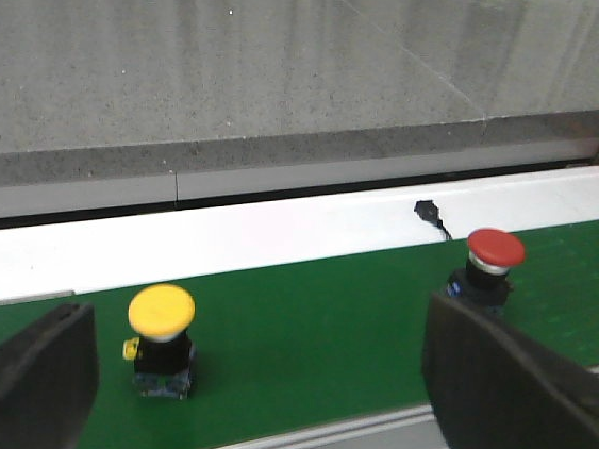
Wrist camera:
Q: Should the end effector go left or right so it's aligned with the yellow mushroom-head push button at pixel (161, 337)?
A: Left
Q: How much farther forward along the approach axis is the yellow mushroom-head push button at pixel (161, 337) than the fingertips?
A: 17.7 cm
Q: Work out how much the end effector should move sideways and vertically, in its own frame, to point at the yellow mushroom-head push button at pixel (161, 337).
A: 5.7 cm to the left, 11.0 cm down
